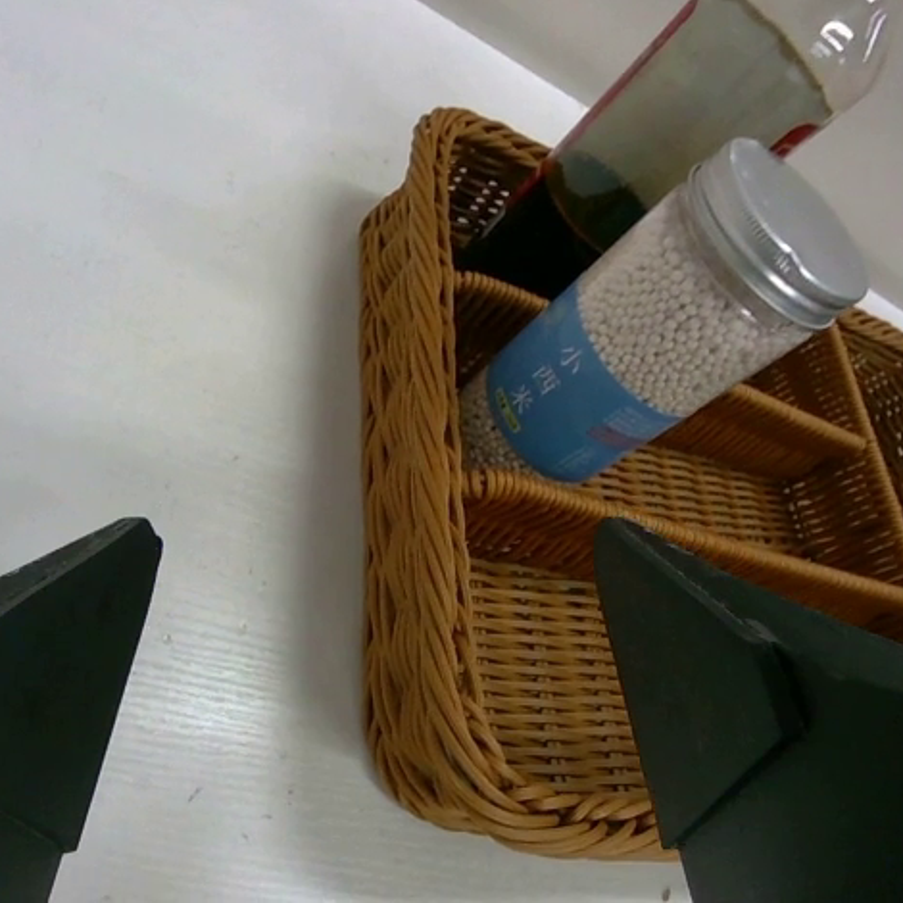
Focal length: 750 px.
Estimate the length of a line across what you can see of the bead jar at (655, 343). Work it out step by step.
True span ≈ 5.5 cm
Endpoints: (590, 268), (705, 402)
Span in pixels = √((705 − 590)² + (402 − 268)²) = 177 px
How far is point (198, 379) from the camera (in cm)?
27.5
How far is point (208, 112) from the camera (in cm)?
34.0
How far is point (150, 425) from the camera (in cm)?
25.7
